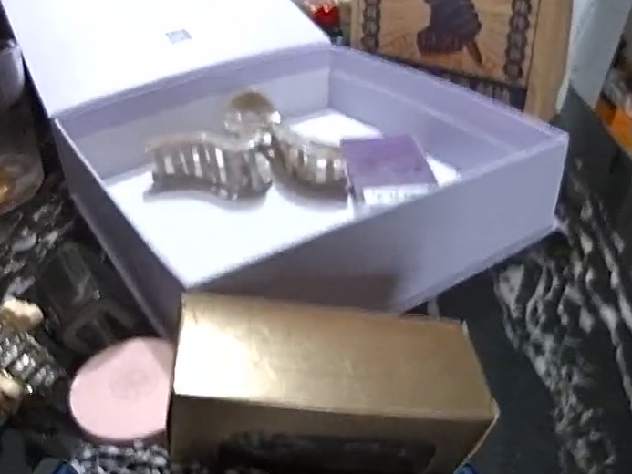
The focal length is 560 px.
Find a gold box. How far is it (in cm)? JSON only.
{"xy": [275, 381], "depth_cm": 16.3}
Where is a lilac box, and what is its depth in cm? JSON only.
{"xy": [139, 19], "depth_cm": 38.9}
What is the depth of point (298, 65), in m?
0.403
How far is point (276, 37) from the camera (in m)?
0.398
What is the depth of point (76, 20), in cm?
38.2
